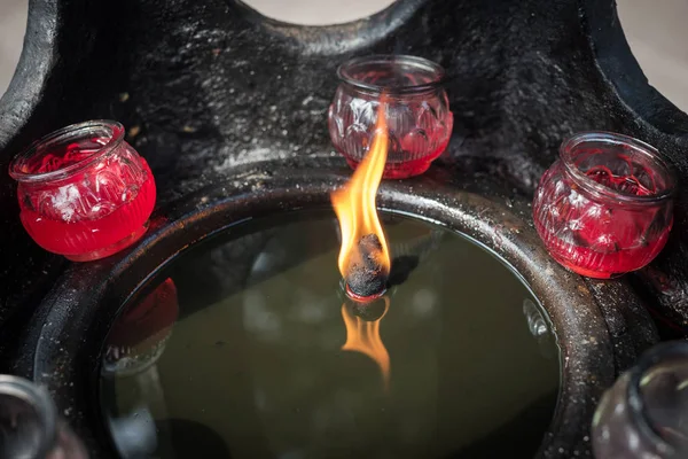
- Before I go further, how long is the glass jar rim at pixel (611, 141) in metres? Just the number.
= 0.06
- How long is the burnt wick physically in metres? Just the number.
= 0.03
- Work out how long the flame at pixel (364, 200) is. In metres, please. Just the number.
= 0.09
